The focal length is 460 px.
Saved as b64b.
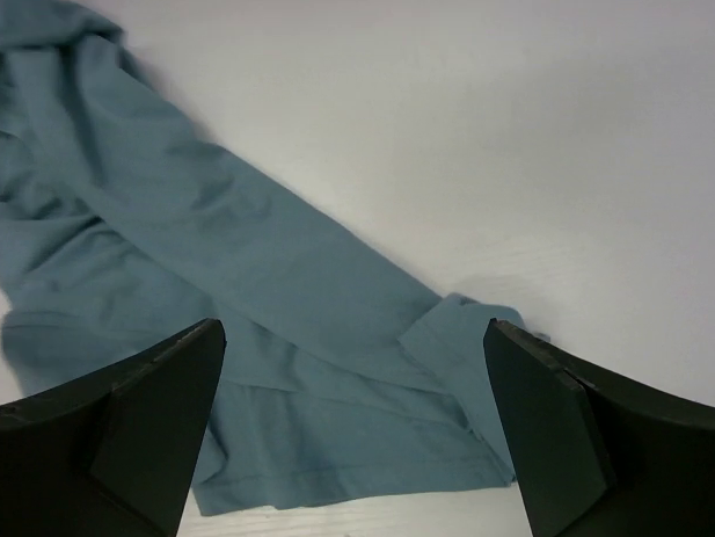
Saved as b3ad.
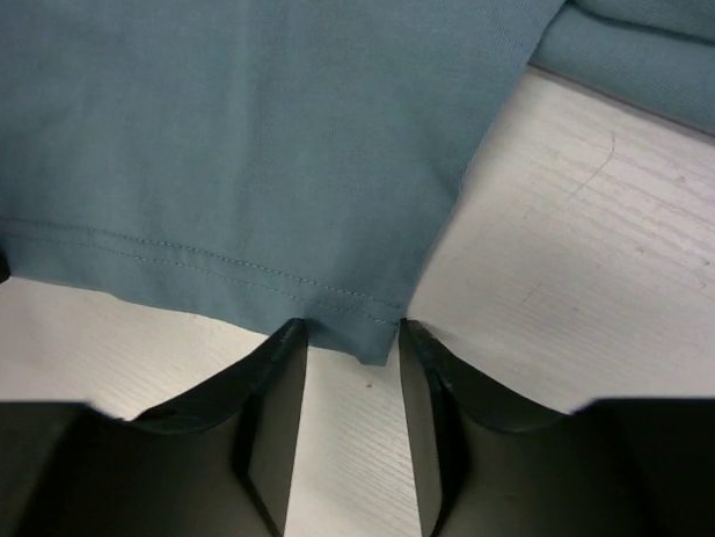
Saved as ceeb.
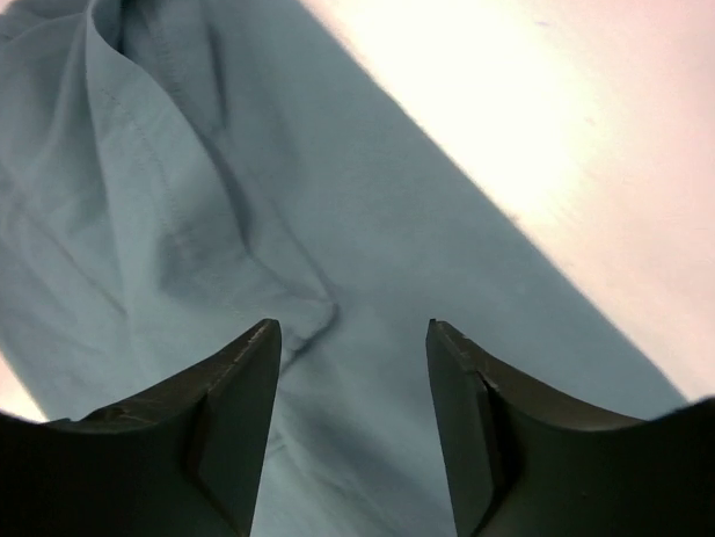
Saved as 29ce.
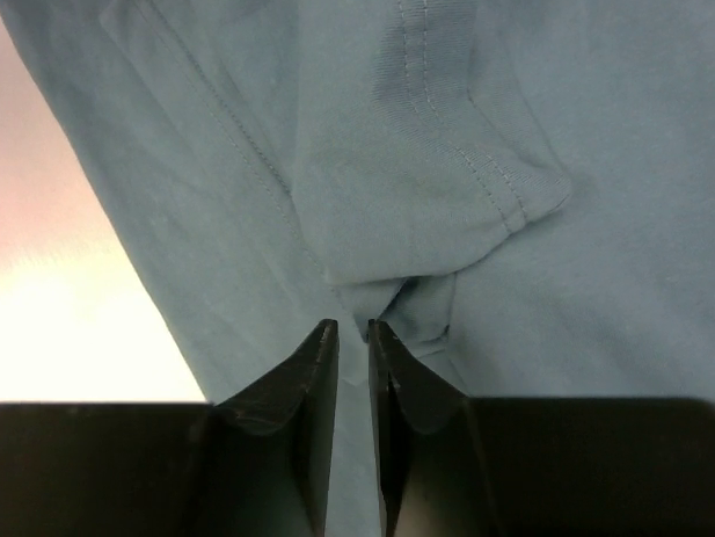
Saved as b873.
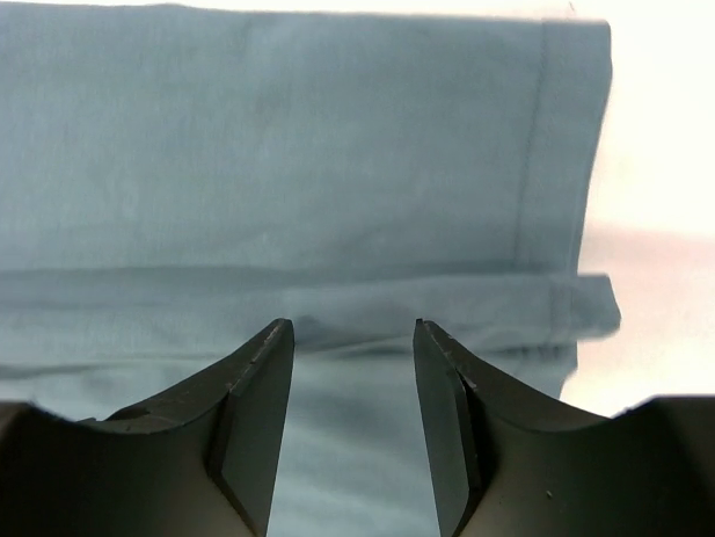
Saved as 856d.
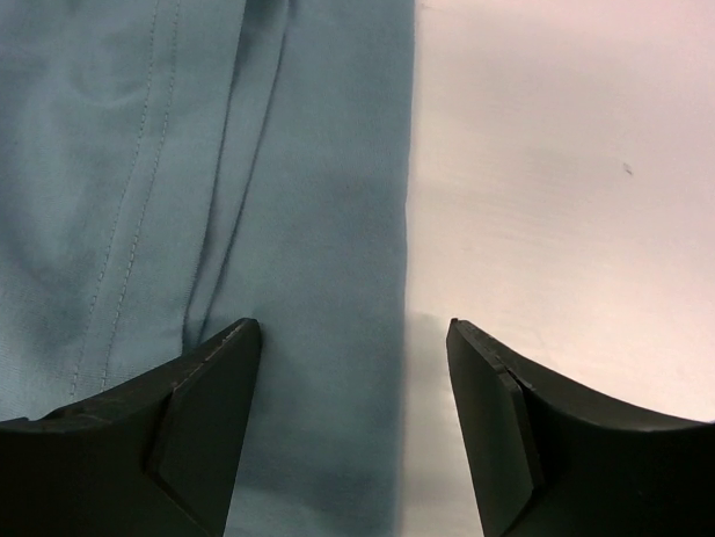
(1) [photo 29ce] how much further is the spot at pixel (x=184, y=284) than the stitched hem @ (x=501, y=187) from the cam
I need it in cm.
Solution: 5.4 cm
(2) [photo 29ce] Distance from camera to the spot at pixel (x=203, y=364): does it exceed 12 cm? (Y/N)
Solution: Y
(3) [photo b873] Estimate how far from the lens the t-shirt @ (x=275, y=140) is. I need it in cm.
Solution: 17.0 cm
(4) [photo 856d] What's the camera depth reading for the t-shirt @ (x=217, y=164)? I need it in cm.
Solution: 15.4 cm
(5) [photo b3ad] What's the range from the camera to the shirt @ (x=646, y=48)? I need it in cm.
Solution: 11.2 cm
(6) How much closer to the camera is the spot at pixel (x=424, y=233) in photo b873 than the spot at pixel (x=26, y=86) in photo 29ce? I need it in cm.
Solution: 3.1 cm
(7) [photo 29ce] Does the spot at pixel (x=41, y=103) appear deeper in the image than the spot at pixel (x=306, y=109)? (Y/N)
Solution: Y
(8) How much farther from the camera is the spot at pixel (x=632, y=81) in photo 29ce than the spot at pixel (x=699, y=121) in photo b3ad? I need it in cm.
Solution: 3.8 cm
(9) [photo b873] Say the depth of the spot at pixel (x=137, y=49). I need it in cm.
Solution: 16.0 cm
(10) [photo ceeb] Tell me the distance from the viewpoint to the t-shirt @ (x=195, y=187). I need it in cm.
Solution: 21.0 cm
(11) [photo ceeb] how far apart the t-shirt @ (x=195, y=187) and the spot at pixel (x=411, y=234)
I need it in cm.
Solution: 10.2 cm
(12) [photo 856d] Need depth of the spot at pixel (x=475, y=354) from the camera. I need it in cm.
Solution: 11.4 cm
